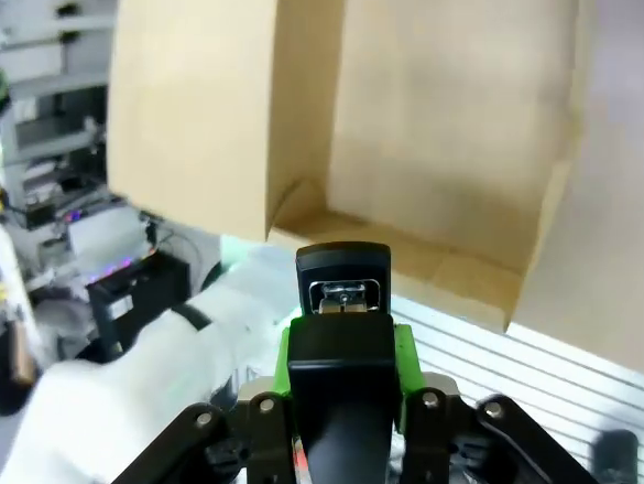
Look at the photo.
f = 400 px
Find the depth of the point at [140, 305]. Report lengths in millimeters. around 1995 millimeters
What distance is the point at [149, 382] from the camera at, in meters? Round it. around 0.35 meters
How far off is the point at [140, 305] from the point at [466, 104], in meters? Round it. around 2.09 meters
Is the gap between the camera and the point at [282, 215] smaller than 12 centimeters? no
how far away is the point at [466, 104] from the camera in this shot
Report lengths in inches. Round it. around 10 inches
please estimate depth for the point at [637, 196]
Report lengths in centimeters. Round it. around 22 centimeters
